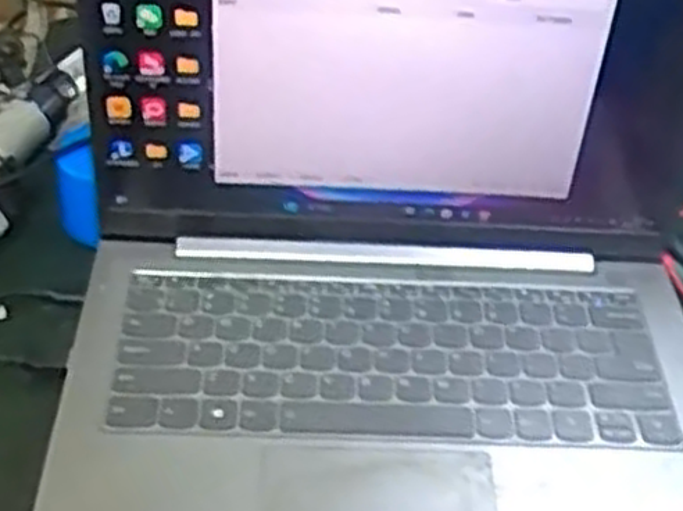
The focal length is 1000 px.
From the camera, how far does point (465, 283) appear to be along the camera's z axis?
22.07 inches

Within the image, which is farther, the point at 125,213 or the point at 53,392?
the point at 125,213

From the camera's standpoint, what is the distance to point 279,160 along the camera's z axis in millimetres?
544

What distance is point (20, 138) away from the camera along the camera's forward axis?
58.5 centimetres

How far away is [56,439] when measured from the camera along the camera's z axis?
1.521 feet

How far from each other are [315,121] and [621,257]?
0.19m

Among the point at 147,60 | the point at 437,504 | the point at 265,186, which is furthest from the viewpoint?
the point at 265,186

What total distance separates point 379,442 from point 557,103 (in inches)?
7.81

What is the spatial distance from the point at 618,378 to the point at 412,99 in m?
0.18

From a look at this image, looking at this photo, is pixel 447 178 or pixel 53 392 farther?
pixel 447 178

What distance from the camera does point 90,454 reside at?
0.46 meters

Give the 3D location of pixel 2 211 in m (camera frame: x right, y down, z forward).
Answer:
(-0.193, -0.025, 0.566)

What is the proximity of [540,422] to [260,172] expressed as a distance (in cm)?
19.9

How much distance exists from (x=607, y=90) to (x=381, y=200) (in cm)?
13.5

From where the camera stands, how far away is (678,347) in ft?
1.75

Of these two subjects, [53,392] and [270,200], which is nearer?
[53,392]

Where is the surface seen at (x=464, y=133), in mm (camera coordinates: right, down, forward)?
(66, -65, 535)

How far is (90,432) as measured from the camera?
1.537 feet

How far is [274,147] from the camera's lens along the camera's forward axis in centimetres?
53.8

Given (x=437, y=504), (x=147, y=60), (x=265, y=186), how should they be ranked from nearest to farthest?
1. (x=437, y=504)
2. (x=147, y=60)
3. (x=265, y=186)

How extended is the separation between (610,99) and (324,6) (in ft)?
0.52

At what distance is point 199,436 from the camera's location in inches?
18.65

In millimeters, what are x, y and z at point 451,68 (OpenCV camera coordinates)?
(57, -96, 510)
